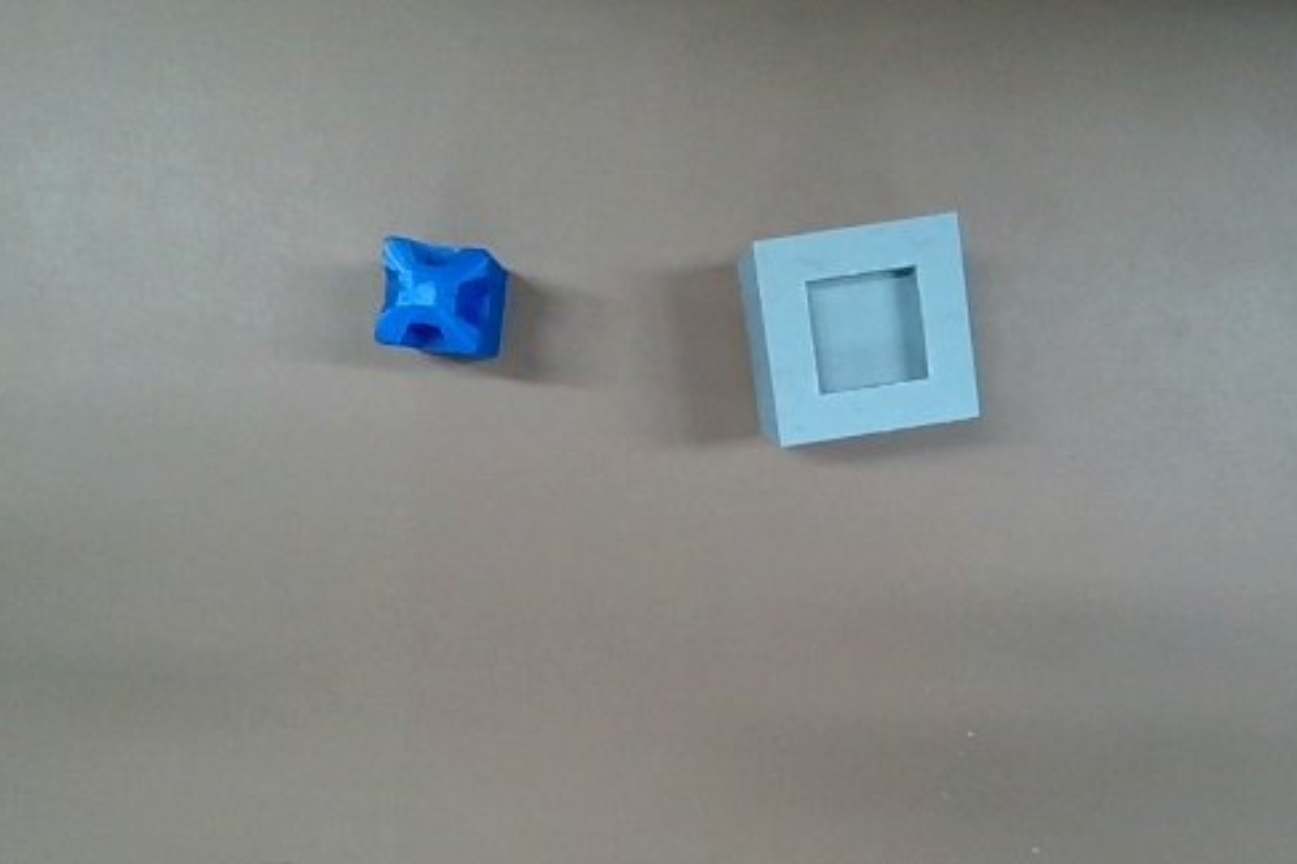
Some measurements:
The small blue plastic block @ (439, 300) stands 3.7 inches high.
